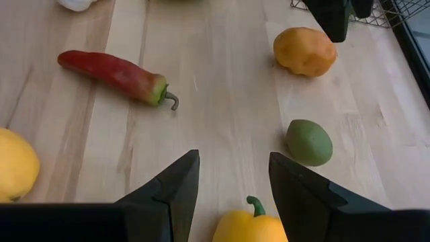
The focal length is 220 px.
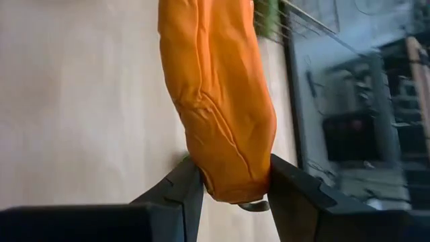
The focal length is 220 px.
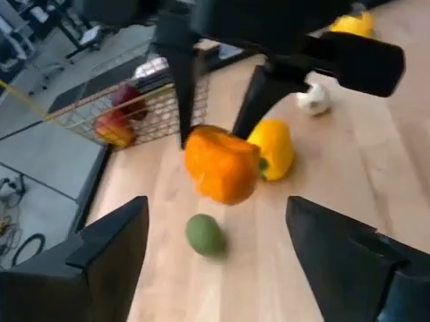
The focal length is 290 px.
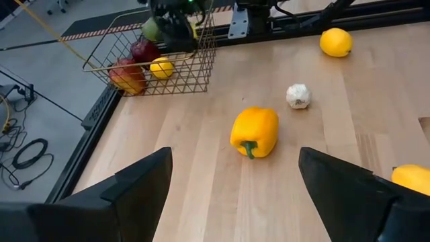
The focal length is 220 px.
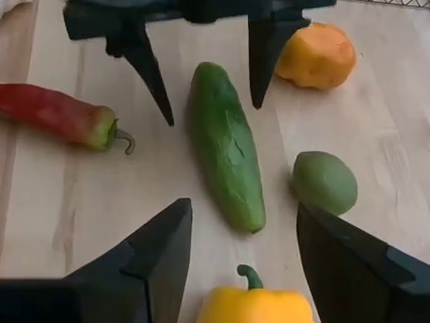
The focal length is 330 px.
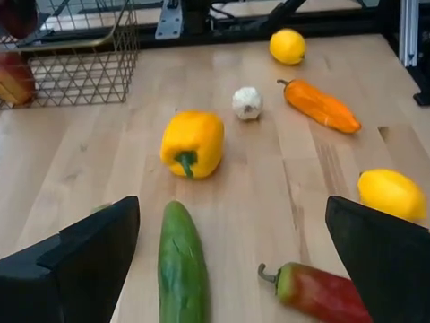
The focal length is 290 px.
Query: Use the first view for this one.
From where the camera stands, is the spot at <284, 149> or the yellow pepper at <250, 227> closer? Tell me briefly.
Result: I'd say the yellow pepper at <250, 227>.
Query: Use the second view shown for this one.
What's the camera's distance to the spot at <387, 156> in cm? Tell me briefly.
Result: Depth: 210.4 cm.
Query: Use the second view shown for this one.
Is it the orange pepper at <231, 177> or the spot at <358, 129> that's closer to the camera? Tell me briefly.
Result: The orange pepper at <231, 177>, I think.
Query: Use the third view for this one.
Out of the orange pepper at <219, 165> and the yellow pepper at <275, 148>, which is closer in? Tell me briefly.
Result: The orange pepper is nearer.
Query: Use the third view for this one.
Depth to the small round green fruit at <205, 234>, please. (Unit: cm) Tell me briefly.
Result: 36.9 cm, roughly.
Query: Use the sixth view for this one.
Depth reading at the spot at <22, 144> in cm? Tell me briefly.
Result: 44.0 cm, roughly.
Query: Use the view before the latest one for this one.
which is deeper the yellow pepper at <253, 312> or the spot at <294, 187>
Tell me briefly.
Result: I think the spot at <294, 187>.
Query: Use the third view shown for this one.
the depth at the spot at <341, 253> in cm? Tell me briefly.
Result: About 7.6 cm.
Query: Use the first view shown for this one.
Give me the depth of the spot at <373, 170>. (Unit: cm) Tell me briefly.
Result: Estimated at 30.3 cm.
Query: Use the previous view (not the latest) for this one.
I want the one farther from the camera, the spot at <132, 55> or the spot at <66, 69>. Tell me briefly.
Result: Probably the spot at <66, 69>.
